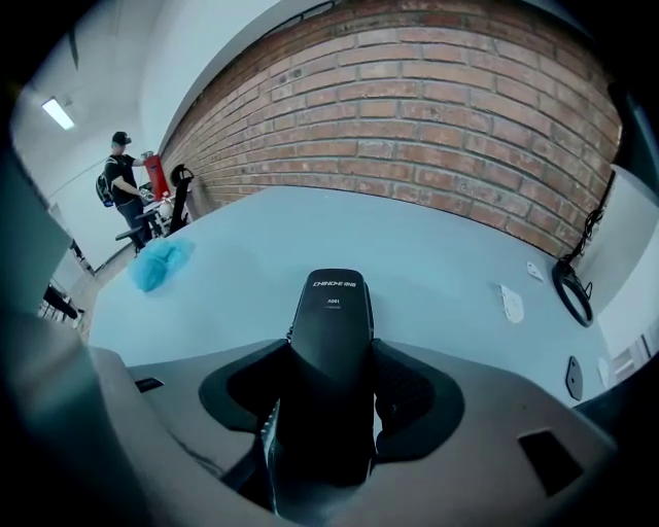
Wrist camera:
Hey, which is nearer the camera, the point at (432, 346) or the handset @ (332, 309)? The handset @ (332, 309)
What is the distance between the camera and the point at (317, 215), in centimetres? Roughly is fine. 37 cm
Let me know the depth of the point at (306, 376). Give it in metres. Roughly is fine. 0.09 m
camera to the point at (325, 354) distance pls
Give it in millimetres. 94 mm
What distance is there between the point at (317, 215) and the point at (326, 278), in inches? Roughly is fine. 11 in
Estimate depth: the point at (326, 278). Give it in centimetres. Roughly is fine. 12 cm
